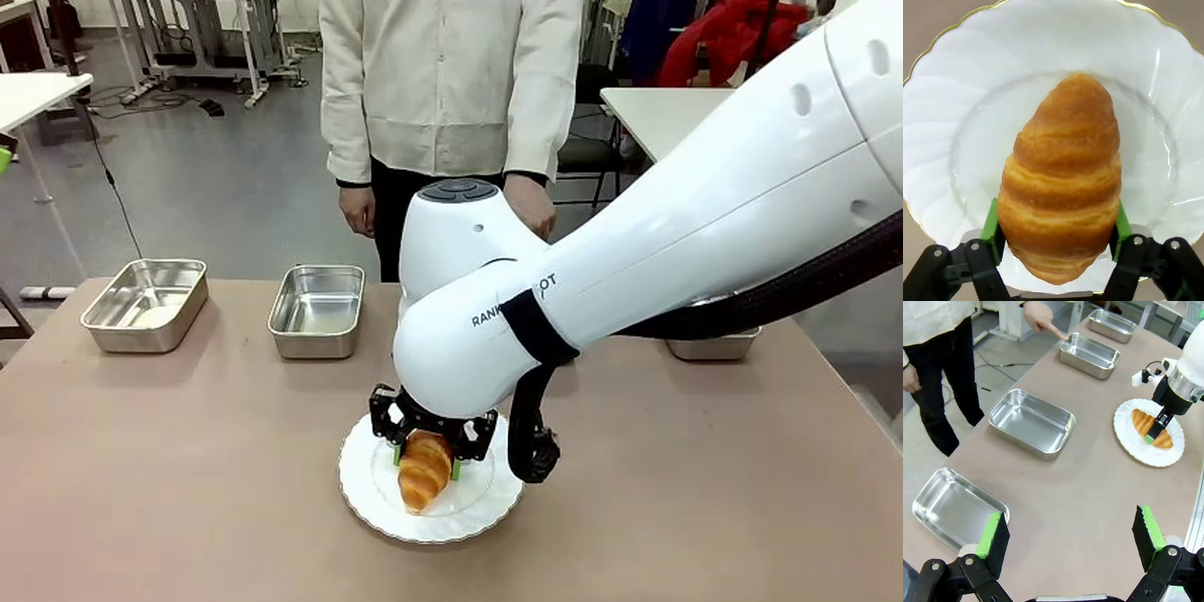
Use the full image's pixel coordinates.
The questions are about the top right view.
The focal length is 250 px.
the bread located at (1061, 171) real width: 5.7 centimetres
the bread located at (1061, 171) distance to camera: 10.1 centimetres
